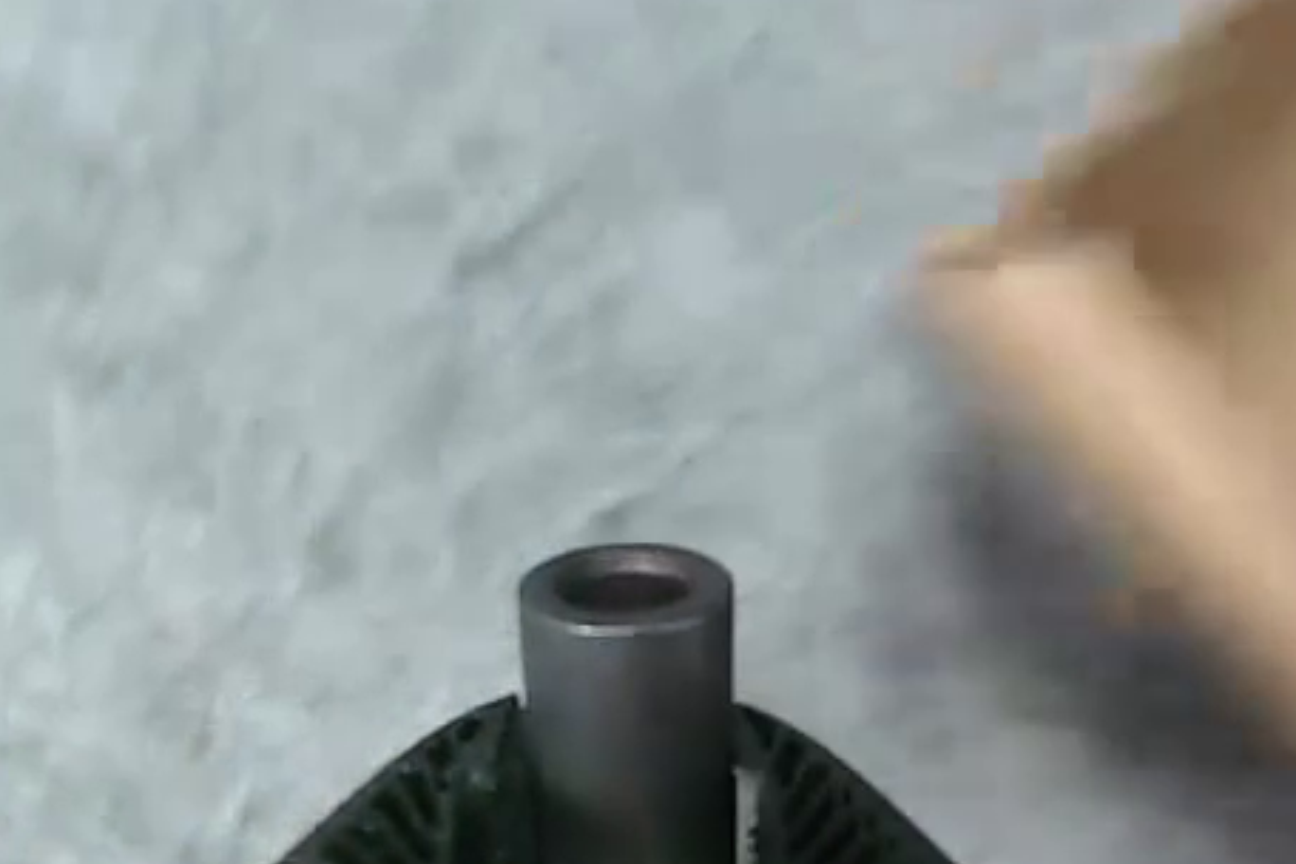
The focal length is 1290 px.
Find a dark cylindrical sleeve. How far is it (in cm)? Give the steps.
Location: (632, 677)
Edges: (532, 758), (734, 758)
Size in pixels = 734 - 532 = 202 px
Physical size: about 2.0 cm
Depth = focal length * physical size / size in pixels = 1290 * 2.0 / 202 = 12.8 cm
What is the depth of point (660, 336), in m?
0.156
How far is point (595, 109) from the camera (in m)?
0.151
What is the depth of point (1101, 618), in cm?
16.5
